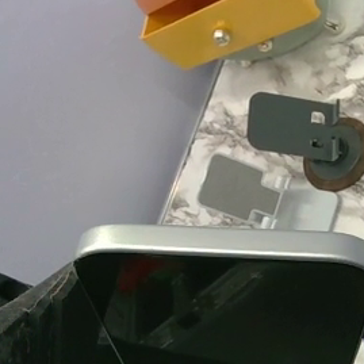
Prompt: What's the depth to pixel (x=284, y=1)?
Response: 57.4cm

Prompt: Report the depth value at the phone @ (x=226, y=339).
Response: 13.6cm

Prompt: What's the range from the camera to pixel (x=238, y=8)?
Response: 59.3cm

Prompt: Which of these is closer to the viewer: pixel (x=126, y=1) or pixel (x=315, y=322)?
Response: pixel (x=315, y=322)

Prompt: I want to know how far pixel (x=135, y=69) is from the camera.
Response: 81.5cm

